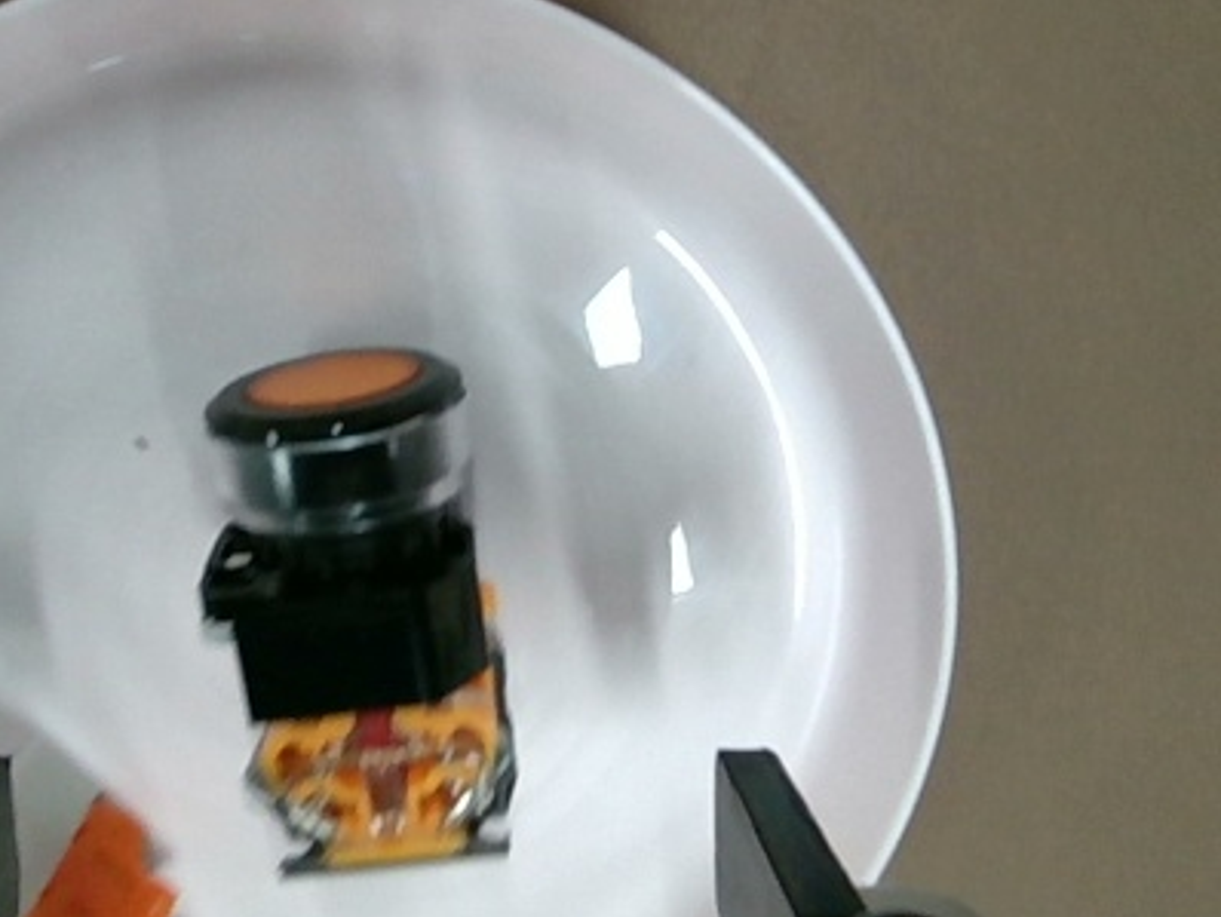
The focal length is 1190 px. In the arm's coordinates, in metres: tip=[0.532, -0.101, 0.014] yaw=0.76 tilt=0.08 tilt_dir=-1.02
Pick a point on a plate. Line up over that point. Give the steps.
Plate: at (167, 176)
Going straight down, the gripper lands at: (364, 774)
Gap right in the picture ~ -0.028 m
Gap up in the picture ~ 0.081 m
Picture right, in the arm's axes = (cos(yaw), sin(yaw)) = (cos(0.76), sin(0.76)) = (0.725, 0.689)
Picture up, in the arm's axes = (-sin(yaw), cos(yaw)) = (-0.689, 0.725)
Move = gap right * picture right + gap up * picture up = -0.028 * (0.725, 0.689) + 0.081 * (-0.689, 0.725) = (-0.076, 0.039) m
Target = tip + move = (0.532, -0.101) + (-0.076, 0.039) = (0.456, -0.062) m
Distance to move = sqrt((-0.076)**2 + 0.039**2) = 0.085 m
Lined up to begin with (within 0.02 m)? 0.085 >= 0.02, so no
